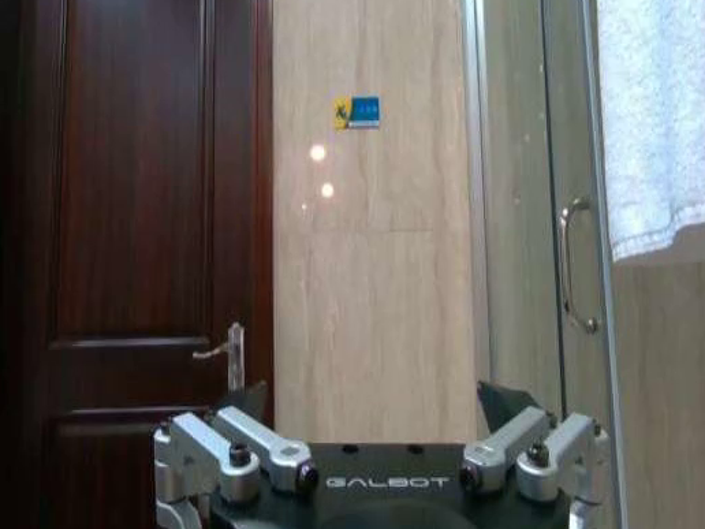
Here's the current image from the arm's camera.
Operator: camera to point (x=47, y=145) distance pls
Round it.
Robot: Roughly 121 centimetres.
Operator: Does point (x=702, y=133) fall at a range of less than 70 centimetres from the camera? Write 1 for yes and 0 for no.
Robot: 1
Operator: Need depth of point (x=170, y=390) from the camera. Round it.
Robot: Roughly 118 centimetres.
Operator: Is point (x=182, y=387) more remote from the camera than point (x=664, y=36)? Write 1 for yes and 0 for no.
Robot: 1
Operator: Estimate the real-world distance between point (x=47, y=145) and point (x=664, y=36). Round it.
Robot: Roughly 139 centimetres.
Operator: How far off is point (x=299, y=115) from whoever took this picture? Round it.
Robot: Roughly 114 centimetres.
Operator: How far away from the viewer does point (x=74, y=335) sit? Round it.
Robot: Roughly 118 centimetres.
